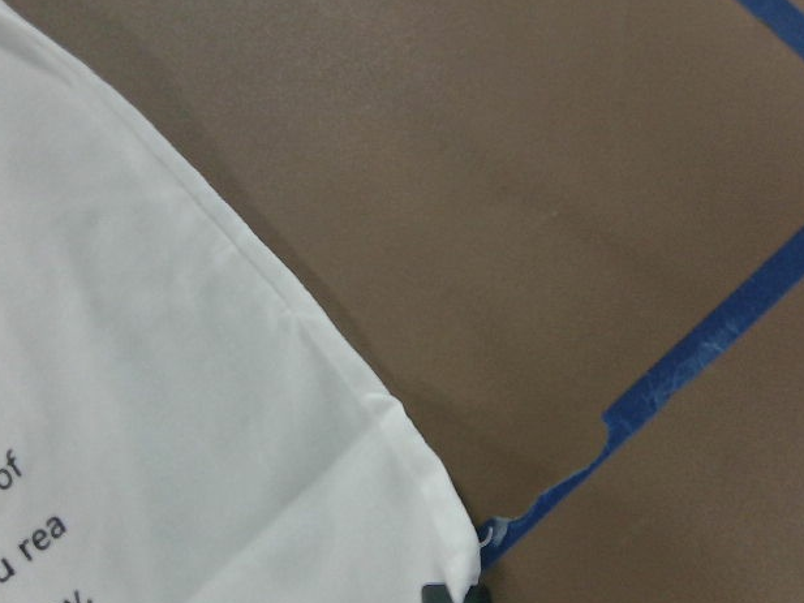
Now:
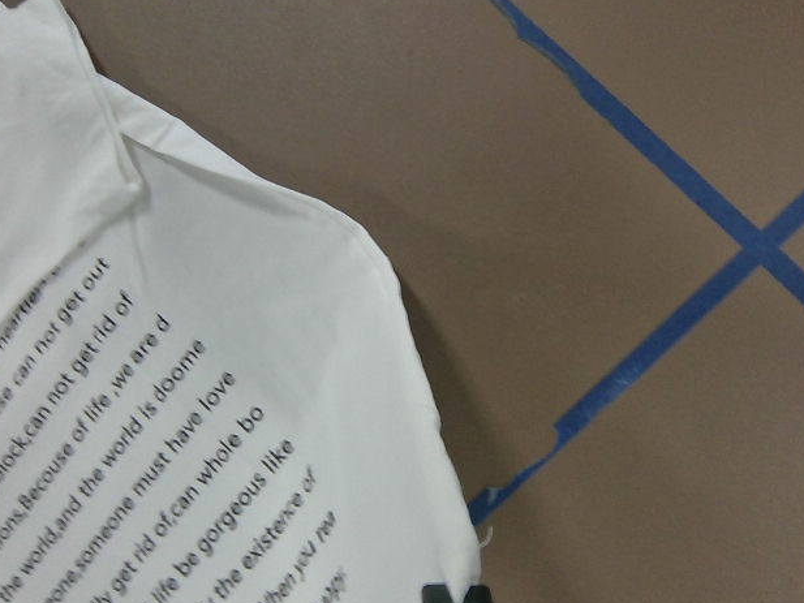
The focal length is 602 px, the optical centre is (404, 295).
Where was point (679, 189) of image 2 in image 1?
[795, 53]
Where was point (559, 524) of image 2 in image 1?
[609, 578]
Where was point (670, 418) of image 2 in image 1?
[787, 405]
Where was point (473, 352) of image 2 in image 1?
[475, 298]
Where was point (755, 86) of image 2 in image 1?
out of view
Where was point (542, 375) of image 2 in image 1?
[584, 336]
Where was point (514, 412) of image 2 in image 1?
[537, 394]
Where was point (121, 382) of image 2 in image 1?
out of view
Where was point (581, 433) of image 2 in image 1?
[646, 428]
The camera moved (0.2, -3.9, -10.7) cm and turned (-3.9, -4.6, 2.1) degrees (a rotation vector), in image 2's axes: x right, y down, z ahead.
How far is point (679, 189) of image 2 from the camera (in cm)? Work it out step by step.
Same point in image 1: (795, 53)
Lens distortion: small
With the camera's turn undone = (795, 53) rotated by (3.9, 4.6, -2.1) degrees = (871, -29)
Parallax in y = -29 - 189 = -218 px
Pixels from centre = -29 - 295 = -324 px
Depth = (focal length * move down - pixels from centre * move ahead) / parallax = (602 * (-3.9) - (-324) * (-10.7)) / (-218) = (-2347.8 - 3466.8) / (-218) = -5814.6 / (-218) = 26.7 cm
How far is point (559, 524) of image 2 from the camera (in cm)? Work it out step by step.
Same point in image 1: (609, 578)
Lens distortion: small
With the camera's turn undone = (609, 578) rotated by (3.9, 4.6, -2.1) degrees = (667, 529)
Parallax in x = 667 - 559 = 108 px
Pixels from centre = 667 - 404 = 263 px
Depth = (focal length * move right - pixels from centre * move ahead) / parallax = (602 * 0.2 - 263 * (-10.7)) / 108 = (120.4 - (-2814.1)) / 108 = 2934.5 / 108 = 27.2 cm
